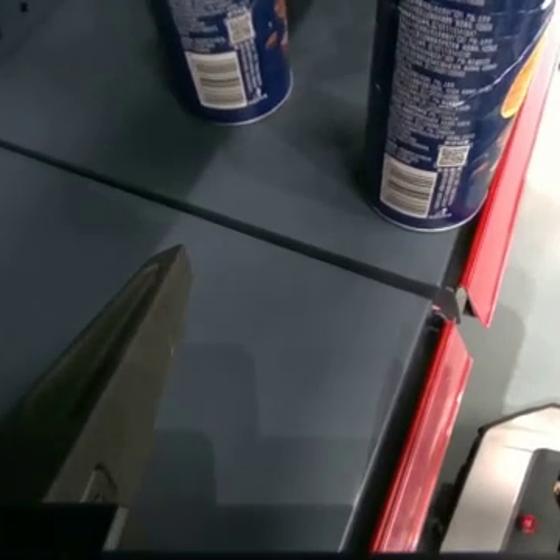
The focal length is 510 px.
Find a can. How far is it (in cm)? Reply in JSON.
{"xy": [458, 49], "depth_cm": 17.3}
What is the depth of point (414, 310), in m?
0.240
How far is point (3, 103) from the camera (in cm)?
30.0
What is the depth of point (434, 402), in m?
0.229
